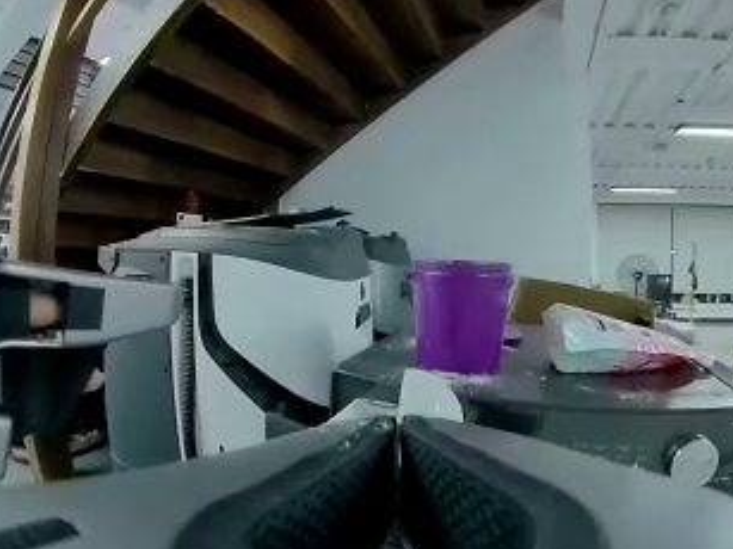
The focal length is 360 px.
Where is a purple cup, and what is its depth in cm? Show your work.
Pixel: (464, 313)
Endpoints: (416, 317), (507, 317)
Size in the image = 507 − 416 = 91 px
Actual size ≈ 13.8 cm
Depth = focal length × actual size / size in the image = 360 × 13.8 / 91 = 54.6 cm
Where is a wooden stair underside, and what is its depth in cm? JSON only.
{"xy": [356, 5], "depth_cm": 133.7}
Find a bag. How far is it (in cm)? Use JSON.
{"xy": [619, 342], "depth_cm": 49.3}
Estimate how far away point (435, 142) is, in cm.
193.4
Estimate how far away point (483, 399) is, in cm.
42.5
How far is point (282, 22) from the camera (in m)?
1.248
